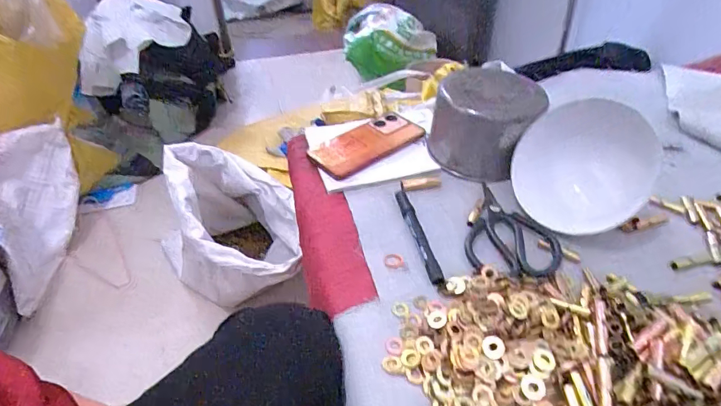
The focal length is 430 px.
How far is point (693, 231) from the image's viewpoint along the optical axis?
0.466m

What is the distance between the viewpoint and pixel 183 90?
116.5 cm

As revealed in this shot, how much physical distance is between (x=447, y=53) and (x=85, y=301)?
124.2 cm

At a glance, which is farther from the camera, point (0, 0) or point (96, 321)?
point (0, 0)

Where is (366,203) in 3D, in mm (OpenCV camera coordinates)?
(7, 1, 511)

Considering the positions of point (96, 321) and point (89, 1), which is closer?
point (96, 321)

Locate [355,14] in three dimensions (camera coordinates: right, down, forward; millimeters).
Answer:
(-16, -652, 1507)

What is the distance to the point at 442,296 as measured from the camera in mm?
419

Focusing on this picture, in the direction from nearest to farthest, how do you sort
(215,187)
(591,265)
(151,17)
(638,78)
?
(591,265) < (638,78) < (215,187) < (151,17)

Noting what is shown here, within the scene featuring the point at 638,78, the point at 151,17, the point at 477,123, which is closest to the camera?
the point at 477,123

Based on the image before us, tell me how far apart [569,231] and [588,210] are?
3.0 cm

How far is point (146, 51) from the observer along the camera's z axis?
102.4 cm

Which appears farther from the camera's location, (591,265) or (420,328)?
(591,265)

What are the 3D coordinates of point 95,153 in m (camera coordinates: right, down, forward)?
(-0.707, -0.131, 1.156)

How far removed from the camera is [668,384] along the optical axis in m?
0.312

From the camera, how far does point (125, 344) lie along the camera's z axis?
864 millimetres

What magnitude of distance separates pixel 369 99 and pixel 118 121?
2.161ft

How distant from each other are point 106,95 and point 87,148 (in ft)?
0.515

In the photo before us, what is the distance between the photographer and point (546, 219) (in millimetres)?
482

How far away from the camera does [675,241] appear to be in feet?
1.496

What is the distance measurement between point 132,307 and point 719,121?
1076mm

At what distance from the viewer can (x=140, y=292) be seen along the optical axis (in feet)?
3.068

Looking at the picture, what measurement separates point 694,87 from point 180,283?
3.276 ft
